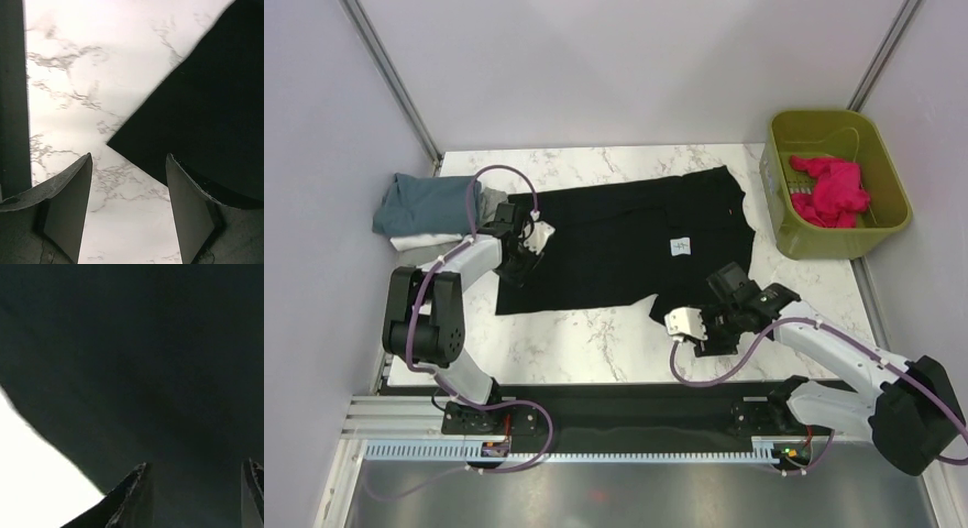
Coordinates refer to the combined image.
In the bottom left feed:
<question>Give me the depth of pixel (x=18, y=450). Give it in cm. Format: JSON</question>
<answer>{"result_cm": 18.4}</answer>
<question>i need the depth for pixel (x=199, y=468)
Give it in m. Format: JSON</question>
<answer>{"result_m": 0.164}</answer>
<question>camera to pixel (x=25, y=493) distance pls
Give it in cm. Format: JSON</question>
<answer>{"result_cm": 19.6}</answer>
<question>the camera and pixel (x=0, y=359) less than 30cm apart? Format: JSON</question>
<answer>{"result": true}</answer>
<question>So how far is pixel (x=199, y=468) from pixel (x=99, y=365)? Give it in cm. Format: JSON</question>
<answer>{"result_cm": 5.0}</answer>
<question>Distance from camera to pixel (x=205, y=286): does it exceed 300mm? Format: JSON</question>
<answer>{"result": false}</answer>
